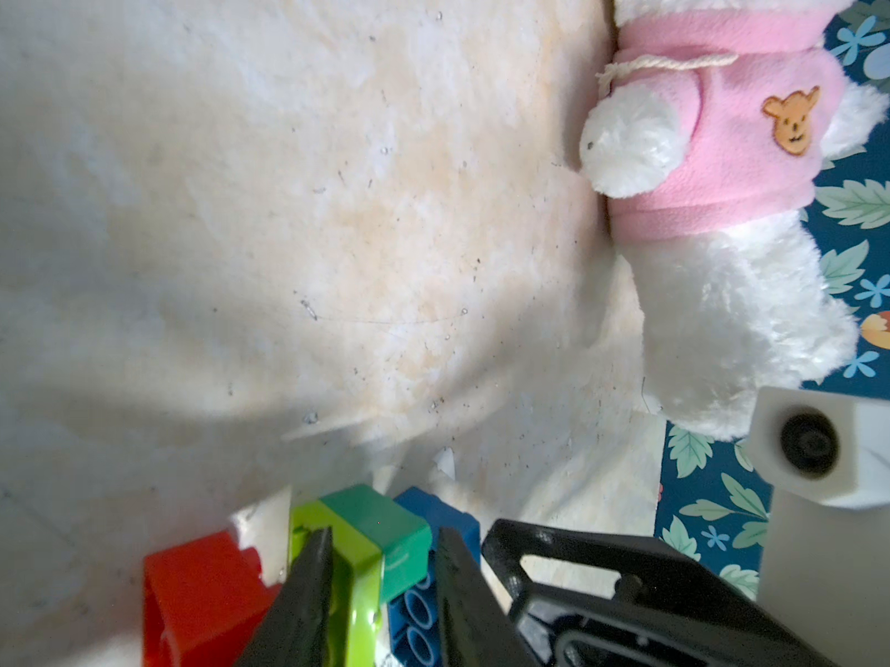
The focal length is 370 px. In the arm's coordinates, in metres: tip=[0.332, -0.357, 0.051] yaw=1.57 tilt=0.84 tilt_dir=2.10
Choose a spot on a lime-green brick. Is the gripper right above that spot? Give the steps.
Lime-green brick: pixel (365, 569)
Going straight down, the gripper lands at: (387, 544)
Gap right in the picture ~ -0.008 m
Gap up in the picture ~ -0.003 m
Picture right, in the arm's axes = (cos(yaw), sin(yaw)) = (cos(1.57), sin(1.57)) = (0.001, 1.000)
Picture up, in the arm's axes = (-sin(yaw), cos(yaw)) = (-1.000, 0.001)
Move = gap right * picture right + gap up * picture up = -0.008 * (0.001, 1.000) + (-0.003) * (-1.000, 0.001) = (0.003, -0.008) m
Goal = tip + move = (0.332, -0.357) + (0.003, -0.008) = (0.335, -0.365) m
Length of the move = sqrt(0.003**2 + (-0.008)**2) = 0.009 m
Lined up (within 0.02 m)? 0.009 < 0.02, so yes
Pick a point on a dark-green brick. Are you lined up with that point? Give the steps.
Dark-green brick: pixel (382, 523)
Going straight down, the gripper lands at: (387, 544)
Gap right in the picture ~ 0.006 m
Gap up in the picture ~ -0.001 m
Picture right, in the arm's axes = (cos(yaw), sin(yaw)) = (cos(1.57), sin(1.57)) = (0.001, 1.000)
Picture up, in the arm's axes = (-sin(yaw), cos(yaw)) = (-1.000, 0.001)
Move = gap right * picture right + gap up * picture up = 0.006 * (0.001, 1.000) + (-0.001) * (-1.000, 0.001) = (0.001, 0.006) m
Goal = tip + move = (0.332, -0.357) + (0.001, 0.006) = (0.333, -0.351) m
Length of the move = sqrt(0.001**2 + 0.006**2) = 0.006 m
Lined up (within 0.02 m)? 0.006 < 0.02, so yes
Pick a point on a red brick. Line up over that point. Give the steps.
Red brick: pixel (197, 588)
Going straight down, the gripper lands at: (387, 544)
Gap right in the picture ~ -0.040 m
Gap up in the picture ~ 0.000 m
Picture right, in the arm's axes = (cos(yaw), sin(yaw)) = (cos(1.57), sin(1.57)) = (0.001, 1.000)
Picture up, in the arm's axes = (-sin(yaw), cos(yaw)) = (-1.000, 0.001)
Move = gap right * picture right + gap up * picture up = -0.040 * (0.001, 1.000) + 0.000 * (-1.000, 0.001) = (0.000, -0.040) m
Goal = tip + move = (0.332, -0.357) + (0.000, -0.040) = (0.332, -0.397) m
Length of the move = sqrt(0.000**2 + (-0.040)**2) = 0.040 m
Lined up before moving (within 0.02 m)? 0.040 >= 0.02, so no
